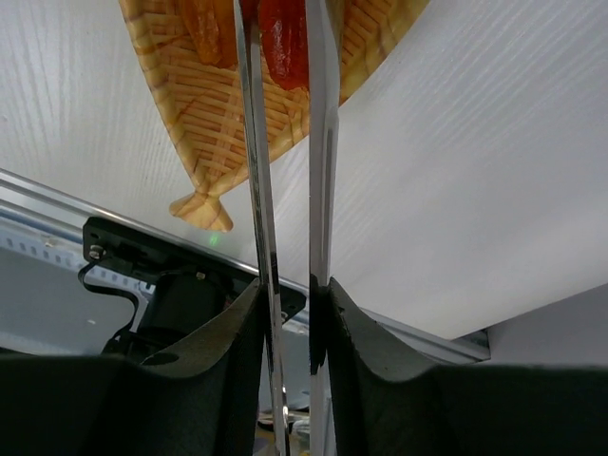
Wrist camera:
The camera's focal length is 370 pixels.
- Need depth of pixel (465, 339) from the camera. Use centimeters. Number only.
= 39.0
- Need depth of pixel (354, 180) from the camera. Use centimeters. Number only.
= 22.1
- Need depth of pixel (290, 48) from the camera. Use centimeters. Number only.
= 13.0
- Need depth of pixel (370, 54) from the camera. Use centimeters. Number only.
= 13.2
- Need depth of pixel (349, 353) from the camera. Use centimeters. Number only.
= 7.6
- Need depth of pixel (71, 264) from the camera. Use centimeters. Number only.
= 36.0
